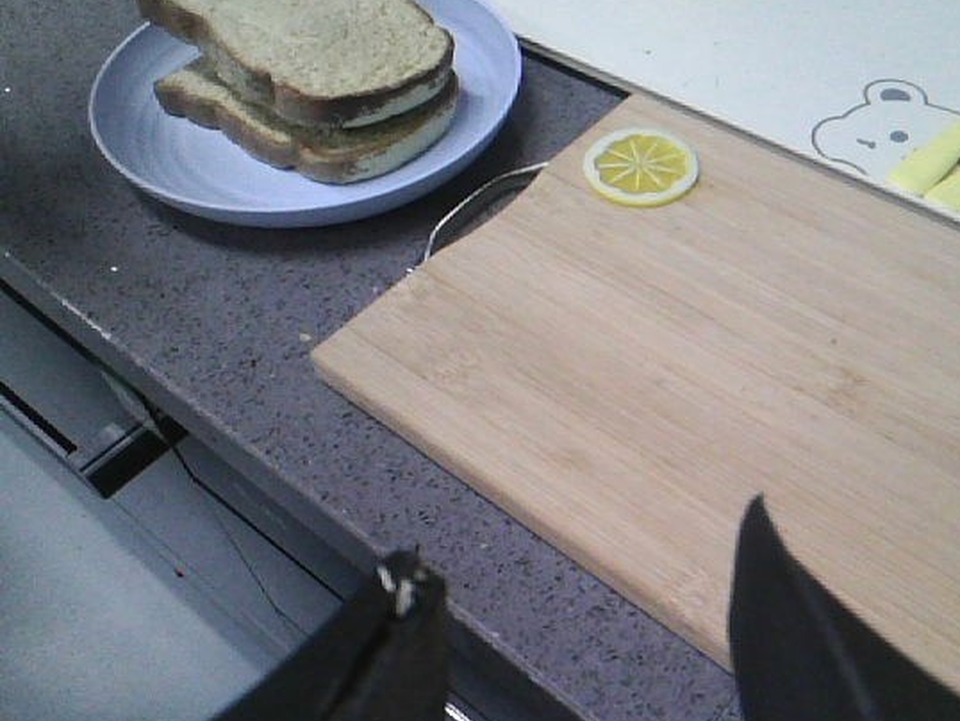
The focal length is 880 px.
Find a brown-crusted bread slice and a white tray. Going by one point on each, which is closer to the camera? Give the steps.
Brown-crusted bread slice: pixel (318, 41), depth ≈ 44.2 cm
White tray: pixel (839, 59), depth ≈ 53.0 cm
Compare the depths: 44.2 < 53.0
Closer to the camera: brown-crusted bread slice
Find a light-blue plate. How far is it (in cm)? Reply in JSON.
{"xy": [181, 161], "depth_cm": 46.8}
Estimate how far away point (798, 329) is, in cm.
37.6
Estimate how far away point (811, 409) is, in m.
0.349
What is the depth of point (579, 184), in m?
0.436
